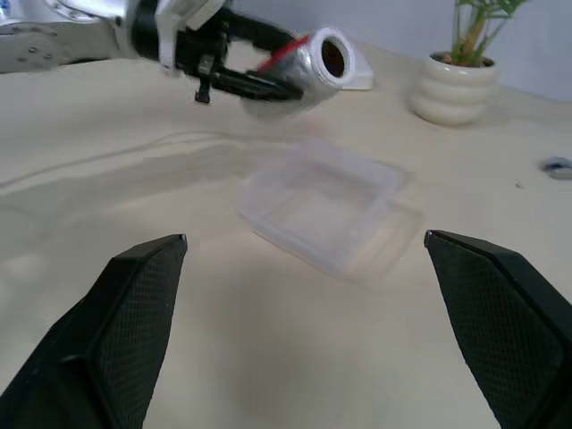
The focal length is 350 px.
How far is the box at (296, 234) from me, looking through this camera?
~11.4 inches
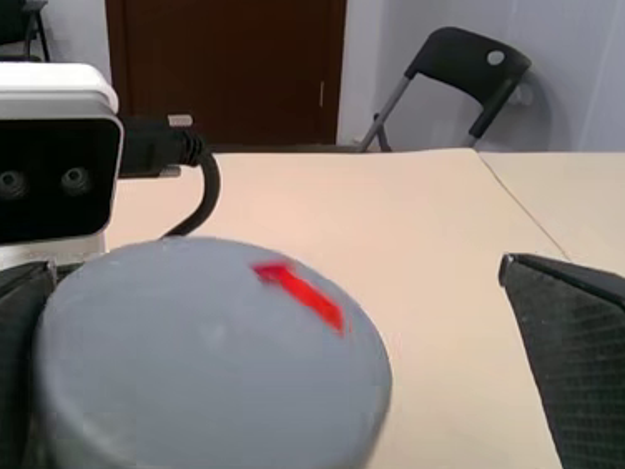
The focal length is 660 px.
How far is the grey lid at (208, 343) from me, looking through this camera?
~3.4 inches
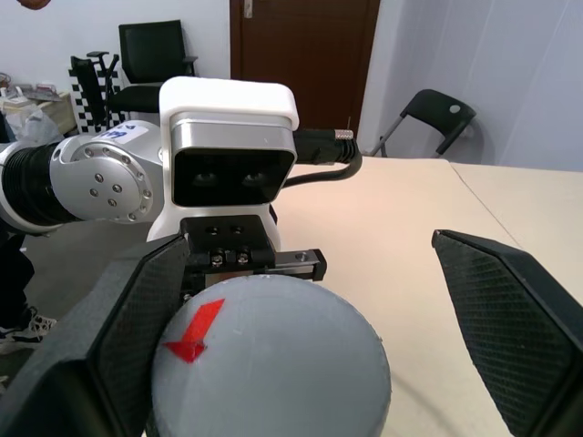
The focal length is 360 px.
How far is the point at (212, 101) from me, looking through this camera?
~4.7 inches
